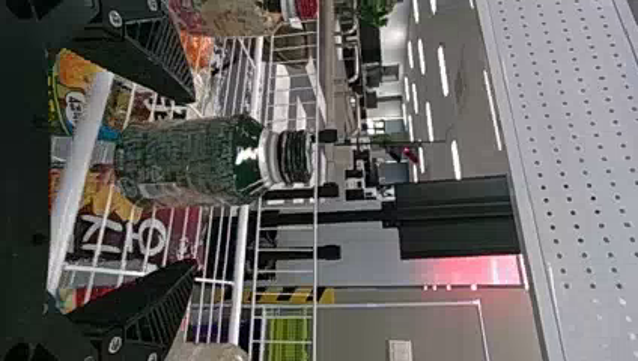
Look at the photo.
depth diff the spot at (431, 340) - the spot at (483, 203) - 0.47 m
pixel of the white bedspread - Not in frame
